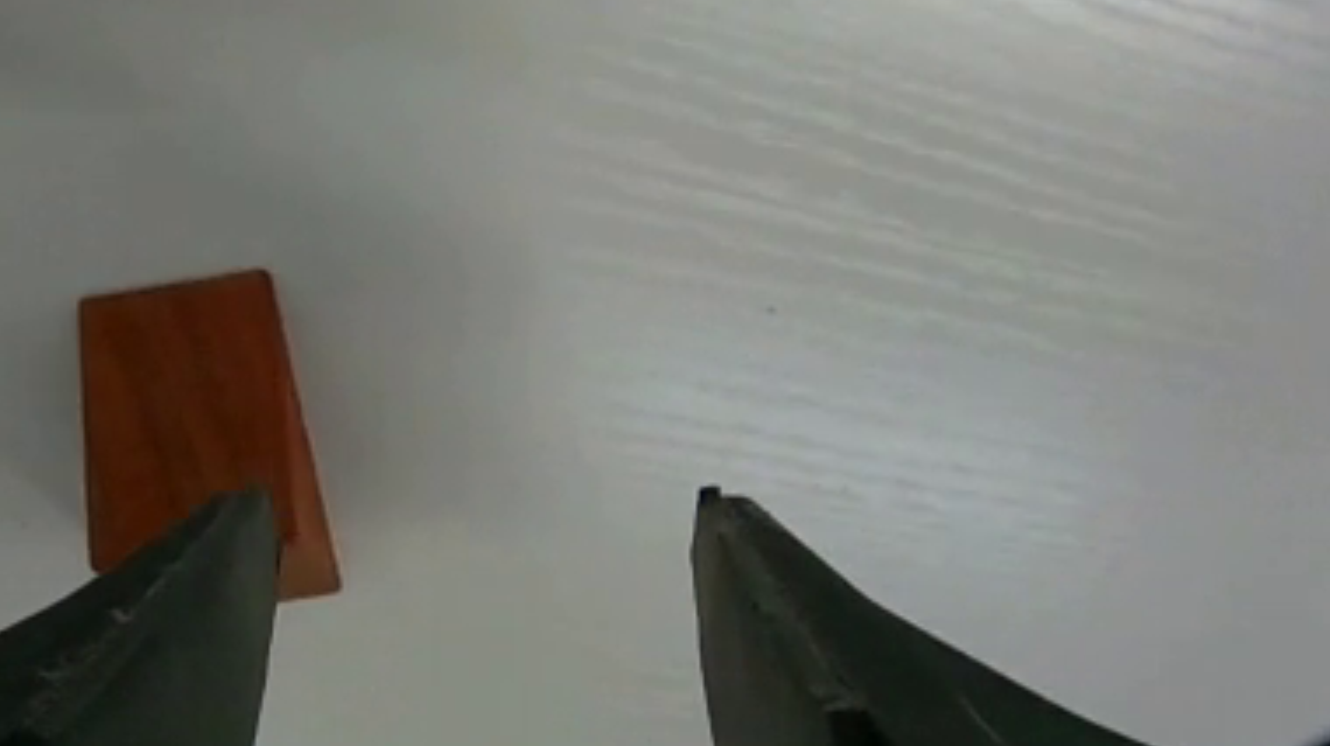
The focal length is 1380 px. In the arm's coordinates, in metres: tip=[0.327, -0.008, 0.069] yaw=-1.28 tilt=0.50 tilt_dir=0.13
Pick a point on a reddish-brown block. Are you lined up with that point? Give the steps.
Reddish-brown block: pixel (194, 418)
Where the gripper would land: (453, 316)
Error right in the image: about -0.038 m
Error up in the image: about -0.008 m
Image right, in the arm's axes = (cos(yaw), sin(yaw)) = (cos(-1.28), sin(-1.28)) = (0.287, -0.958)
Image up, in the arm's axes = (-sin(yaw), cos(yaw)) = (0.958, 0.287)
Move = error right * image right + error up * image up = -0.038 * (0.287, -0.958) + (-0.008) * (0.958, 0.287) = (-0.019, 0.034) m
Target = tip + move = (0.327, -0.008) + (-0.019, 0.034) = (0.308, 0.026) m
Length of the move = sqrt((-0.019)^2 + 0.034^2) = 0.039 m
Lined up (within 0.02 m)? 0.039 >= 0.02, so no
